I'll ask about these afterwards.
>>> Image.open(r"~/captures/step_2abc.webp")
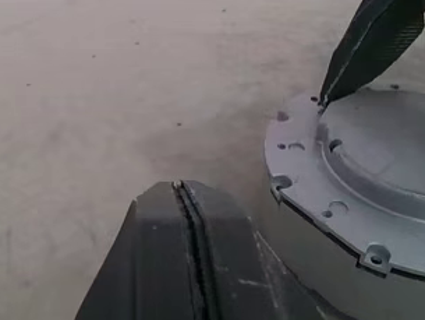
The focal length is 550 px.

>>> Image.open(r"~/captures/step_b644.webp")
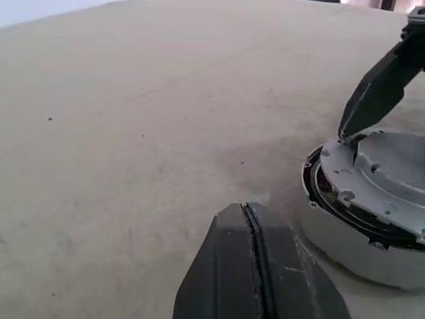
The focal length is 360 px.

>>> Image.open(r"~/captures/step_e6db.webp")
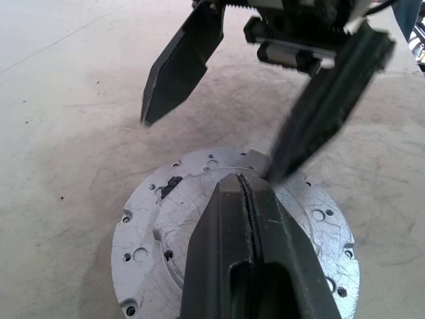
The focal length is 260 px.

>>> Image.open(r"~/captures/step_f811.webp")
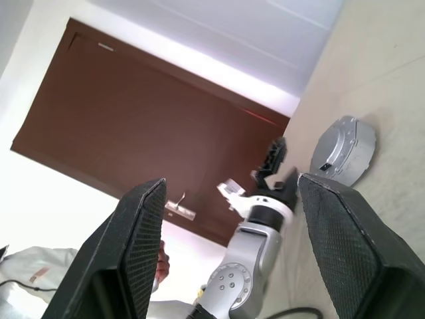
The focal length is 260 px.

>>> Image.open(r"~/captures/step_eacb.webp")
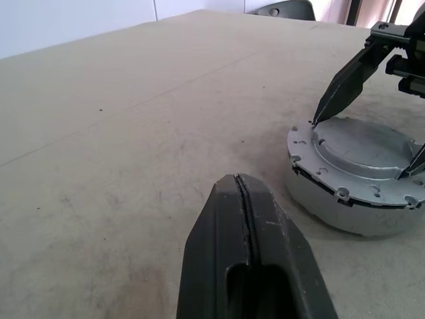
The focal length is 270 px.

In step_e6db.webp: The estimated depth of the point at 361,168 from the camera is 17.6 centimeters.
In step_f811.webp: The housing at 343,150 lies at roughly 31.0 centimeters from the camera.
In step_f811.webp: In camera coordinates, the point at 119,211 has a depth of 7.4 centimeters.
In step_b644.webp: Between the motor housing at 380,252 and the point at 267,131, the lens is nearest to the motor housing at 380,252.
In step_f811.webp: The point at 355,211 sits 7.0 centimeters from the camera.
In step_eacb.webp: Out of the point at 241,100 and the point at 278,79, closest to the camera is the point at 241,100.
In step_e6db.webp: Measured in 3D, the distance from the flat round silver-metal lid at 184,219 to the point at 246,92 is 15.7 centimeters.
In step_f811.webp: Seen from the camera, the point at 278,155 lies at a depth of 37.7 centimeters.
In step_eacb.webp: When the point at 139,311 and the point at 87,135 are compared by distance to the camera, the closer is the point at 139,311.
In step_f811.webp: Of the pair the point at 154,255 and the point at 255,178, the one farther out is the point at 255,178.
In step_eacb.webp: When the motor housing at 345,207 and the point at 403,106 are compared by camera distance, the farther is the point at 403,106.
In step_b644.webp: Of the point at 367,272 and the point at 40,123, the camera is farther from the point at 40,123.
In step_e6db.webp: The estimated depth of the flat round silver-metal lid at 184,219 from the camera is 10.8 centimeters.
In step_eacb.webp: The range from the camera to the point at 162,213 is 18.4 centimeters.
